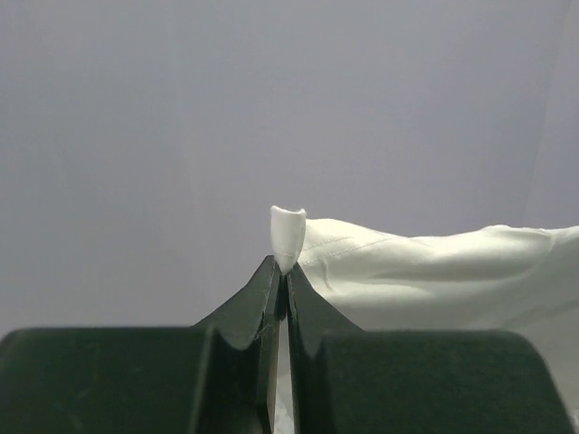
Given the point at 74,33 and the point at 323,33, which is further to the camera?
the point at 323,33

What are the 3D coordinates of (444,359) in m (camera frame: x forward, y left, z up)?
(0.032, -0.014, -0.013)

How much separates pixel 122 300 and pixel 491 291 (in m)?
0.619

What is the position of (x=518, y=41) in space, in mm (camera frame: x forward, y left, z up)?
(777, -486, 372)

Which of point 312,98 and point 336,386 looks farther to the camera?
point 312,98

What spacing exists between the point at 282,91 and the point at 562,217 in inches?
29.28

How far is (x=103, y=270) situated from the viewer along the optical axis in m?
0.620

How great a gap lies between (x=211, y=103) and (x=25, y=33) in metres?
0.263

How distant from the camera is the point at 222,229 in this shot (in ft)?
2.212

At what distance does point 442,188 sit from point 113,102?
0.687 m

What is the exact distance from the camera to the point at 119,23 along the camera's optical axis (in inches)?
20.67

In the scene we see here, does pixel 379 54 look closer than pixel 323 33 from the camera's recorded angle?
No

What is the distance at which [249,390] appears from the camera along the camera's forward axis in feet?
0.171

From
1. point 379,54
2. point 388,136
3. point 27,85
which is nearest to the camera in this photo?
point 27,85

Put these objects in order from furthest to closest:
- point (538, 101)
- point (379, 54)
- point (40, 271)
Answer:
point (538, 101) > point (379, 54) > point (40, 271)

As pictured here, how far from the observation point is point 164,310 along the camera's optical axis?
2.240 feet

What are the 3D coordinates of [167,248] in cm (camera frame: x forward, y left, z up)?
(64.8, 21.8, -5.6)

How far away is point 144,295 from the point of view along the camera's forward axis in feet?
2.163

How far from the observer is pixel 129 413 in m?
0.029

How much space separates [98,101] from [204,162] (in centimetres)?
18.3

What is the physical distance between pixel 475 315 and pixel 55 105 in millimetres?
593

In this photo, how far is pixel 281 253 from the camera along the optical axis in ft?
0.469

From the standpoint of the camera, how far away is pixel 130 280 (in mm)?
642
